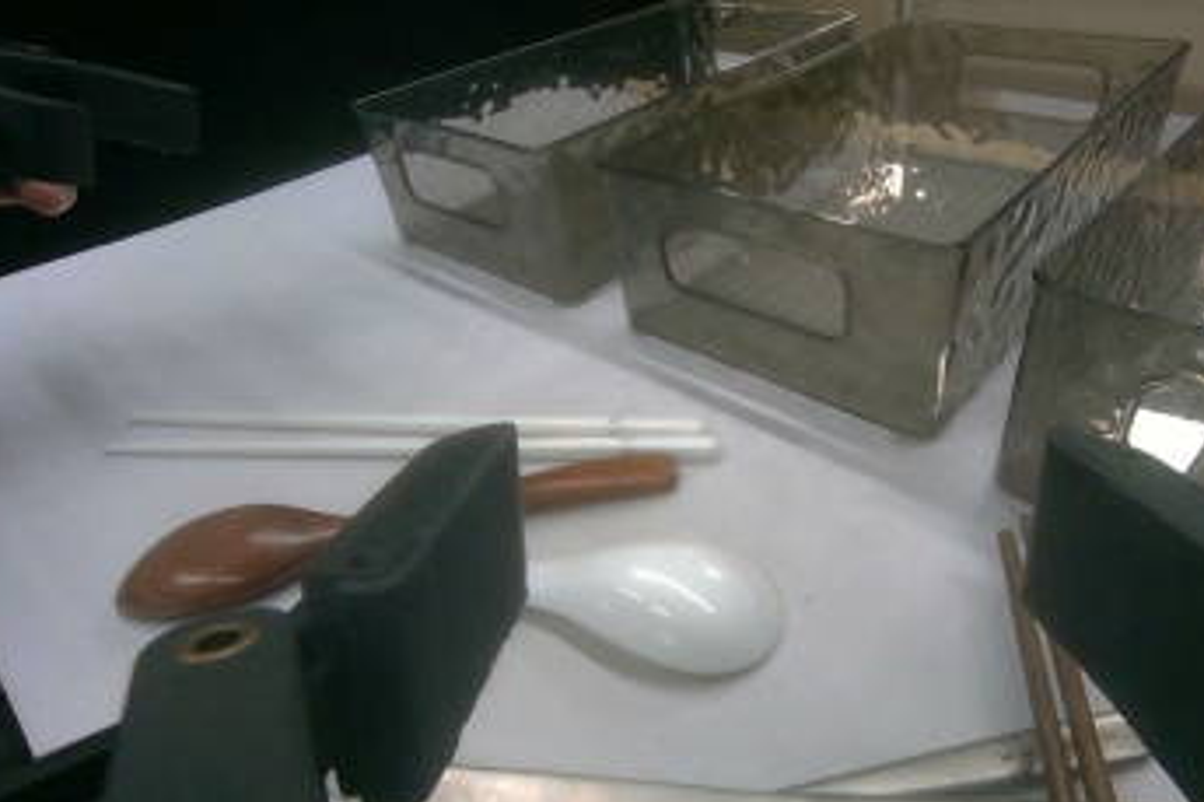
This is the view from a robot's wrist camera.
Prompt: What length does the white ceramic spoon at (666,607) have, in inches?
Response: It comes to about 2.8 in.

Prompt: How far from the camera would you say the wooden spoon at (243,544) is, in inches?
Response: Approximately 9.4 in.

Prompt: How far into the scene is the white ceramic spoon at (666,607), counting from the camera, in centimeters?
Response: Around 21.9 cm.

